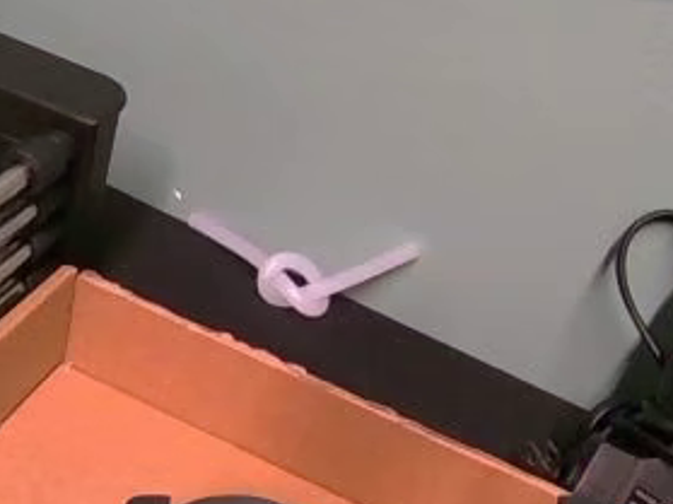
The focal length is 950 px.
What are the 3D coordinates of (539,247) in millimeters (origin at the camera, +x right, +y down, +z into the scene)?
(76, -2, 360)

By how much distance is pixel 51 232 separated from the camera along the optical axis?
0.308 metres

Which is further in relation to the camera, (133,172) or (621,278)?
(133,172)

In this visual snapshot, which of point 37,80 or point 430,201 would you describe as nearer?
point 37,80

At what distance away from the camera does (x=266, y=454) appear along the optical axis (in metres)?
0.316

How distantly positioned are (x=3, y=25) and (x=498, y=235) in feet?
0.751

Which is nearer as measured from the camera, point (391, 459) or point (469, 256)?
point (391, 459)

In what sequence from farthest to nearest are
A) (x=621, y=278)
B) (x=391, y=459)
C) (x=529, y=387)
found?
(x=529, y=387) > (x=621, y=278) > (x=391, y=459)

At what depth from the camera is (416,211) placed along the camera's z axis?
0.373 m

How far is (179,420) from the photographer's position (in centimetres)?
32.2

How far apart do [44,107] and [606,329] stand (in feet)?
0.721

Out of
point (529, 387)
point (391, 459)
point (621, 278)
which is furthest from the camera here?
point (529, 387)

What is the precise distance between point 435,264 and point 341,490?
0.352ft

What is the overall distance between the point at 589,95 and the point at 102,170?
166 mm

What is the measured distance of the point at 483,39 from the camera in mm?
331

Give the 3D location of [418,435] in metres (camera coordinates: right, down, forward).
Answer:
(0.025, 0.057, 0.295)

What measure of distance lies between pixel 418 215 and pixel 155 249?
111 millimetres

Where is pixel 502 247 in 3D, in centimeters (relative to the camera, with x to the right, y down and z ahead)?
(6.4, -0.2, 36.6)

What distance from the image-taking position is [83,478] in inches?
11.55

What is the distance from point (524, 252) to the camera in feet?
1.190

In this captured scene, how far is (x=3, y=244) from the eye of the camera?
0.287m

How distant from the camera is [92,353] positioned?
1.055ft

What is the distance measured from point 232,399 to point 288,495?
36mm
